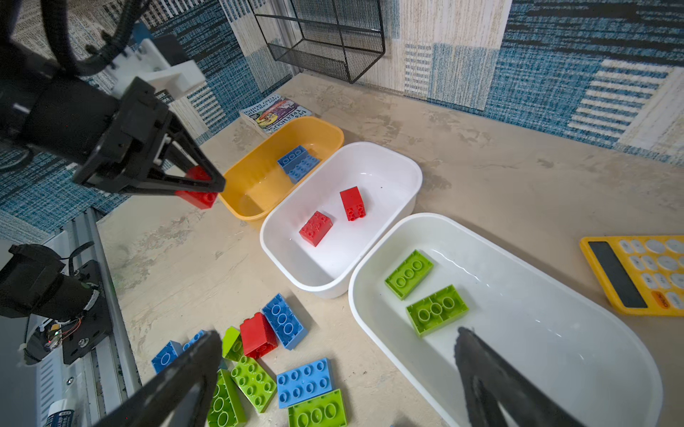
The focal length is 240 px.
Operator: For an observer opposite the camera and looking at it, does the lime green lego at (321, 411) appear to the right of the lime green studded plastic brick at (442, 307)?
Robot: yes
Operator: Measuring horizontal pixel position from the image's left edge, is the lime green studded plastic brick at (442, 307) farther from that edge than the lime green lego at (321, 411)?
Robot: yes
